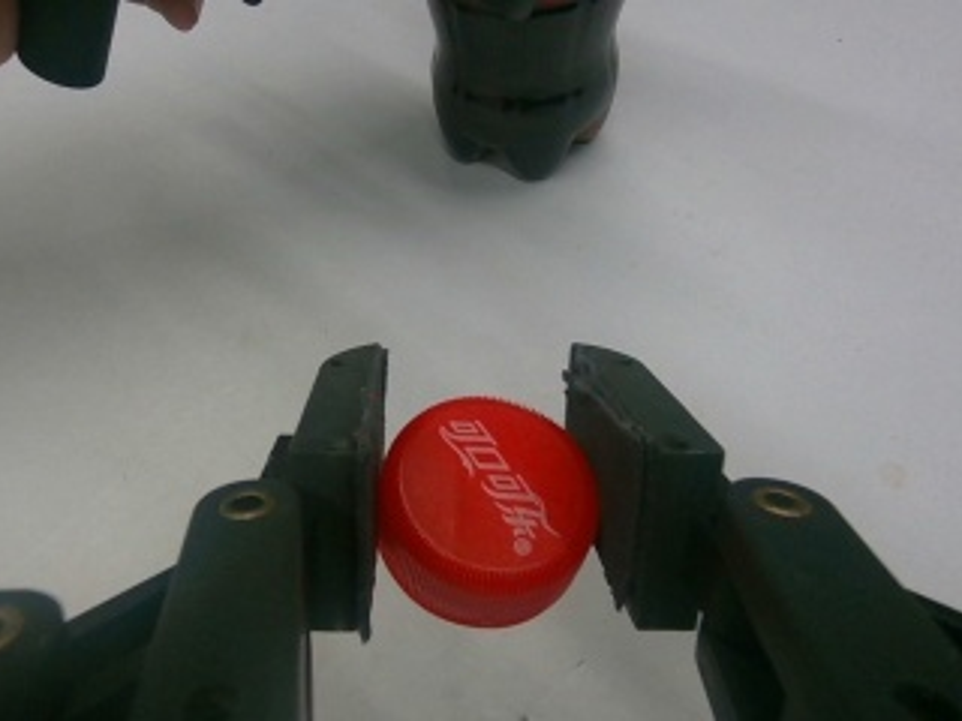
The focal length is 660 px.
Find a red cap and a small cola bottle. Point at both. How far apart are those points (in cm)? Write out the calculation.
Red cap: pixel (488, 488), depth ≈ 8.3 cm
Small cola bottle: pixel (524, 55), depth ≈ 18.6 cm
Gap in the image plane ≈ 10.6 cm
Depth gap = 18.6 - 8.3 = 10.3 cm
Total distance = sqrt(gap in the image plane^2 + depth gap^2) = sqrt(10.6^2 + 10.3^2) = 14.8 cm
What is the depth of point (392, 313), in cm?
20.6
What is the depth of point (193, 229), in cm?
23.6
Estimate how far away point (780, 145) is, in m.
0.226
